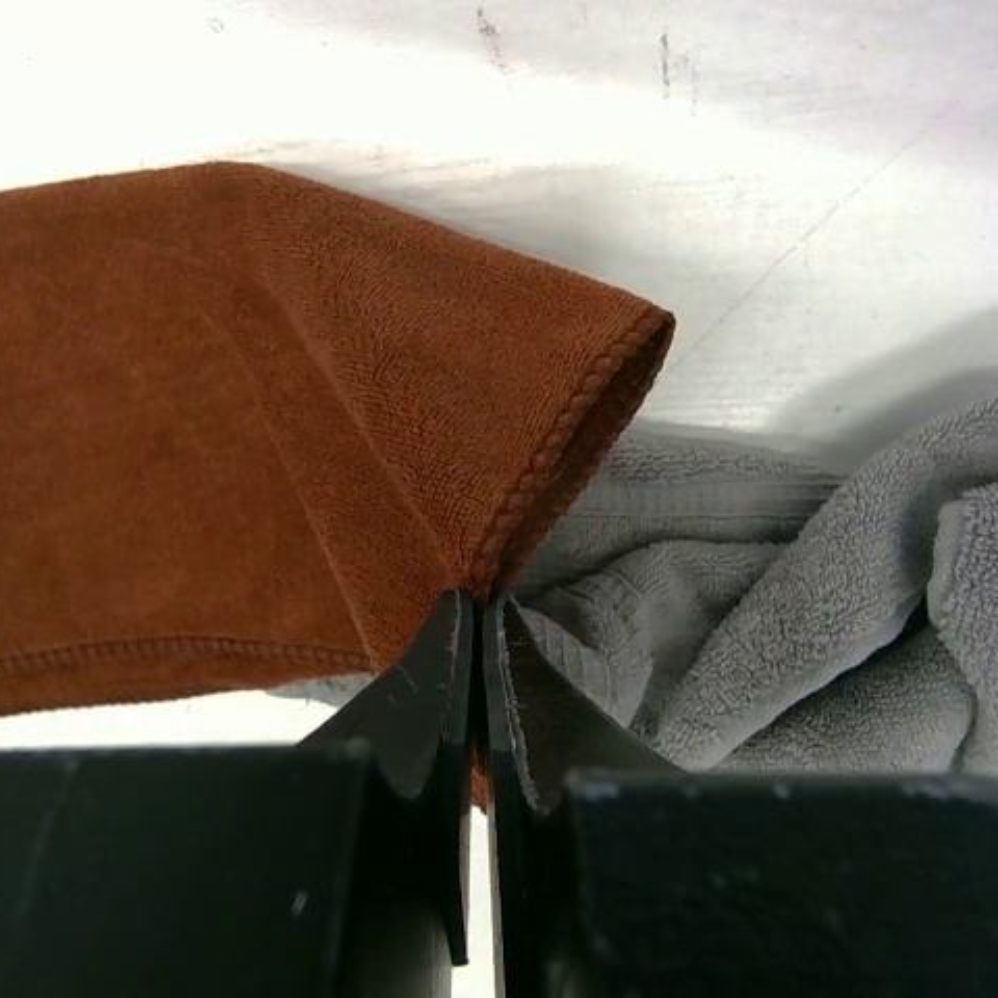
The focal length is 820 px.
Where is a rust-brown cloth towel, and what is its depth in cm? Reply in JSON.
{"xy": [159, 435], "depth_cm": 22.5}
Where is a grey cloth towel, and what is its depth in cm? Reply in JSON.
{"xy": [685, 587], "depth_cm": 21.4}
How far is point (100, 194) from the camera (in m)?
0.207
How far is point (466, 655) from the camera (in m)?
0.109
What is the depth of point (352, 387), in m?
0.169
